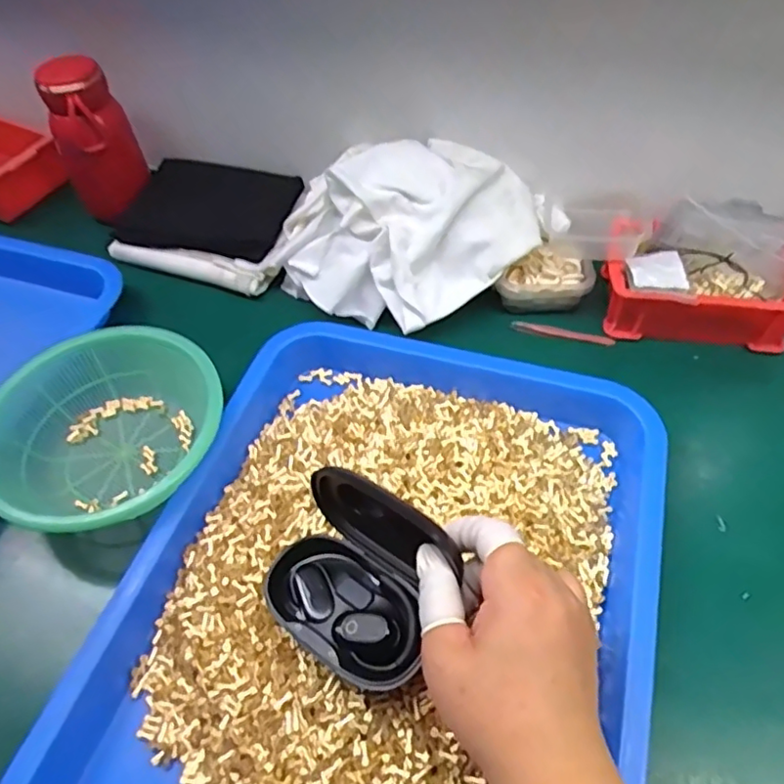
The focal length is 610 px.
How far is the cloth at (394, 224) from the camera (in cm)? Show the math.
Edges: (283, 229), (540, 229)
Actual size ≈ 21.7 cm
Apparent size = 540 - 283 = 257 px
Distance = focal length * actual size / apparent size = 610 * 21.7 / 257 = 51.5 cm
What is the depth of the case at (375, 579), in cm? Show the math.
Edges: (403, 501), (322, 664)
Actual size ≈ 9.4 cm
Apparent size = sqrt((403 - 322)^2 + (664 - 501)^2) = 182 px
Distance = focal length * actual size / apparent size = 610 * 9.4 / 182 = 31.5 cm
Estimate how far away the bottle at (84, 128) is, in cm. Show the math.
Edges: (52, 57), (120, 215)
Actual size ≈ 16.8 cm
Apparent size = sqrt((120 - 52)^2 + (215 - 57)^2) = 172 px
Distance = focal length * actual size / apparent size = 610 * 16.8 / 172 = 59.6 cm
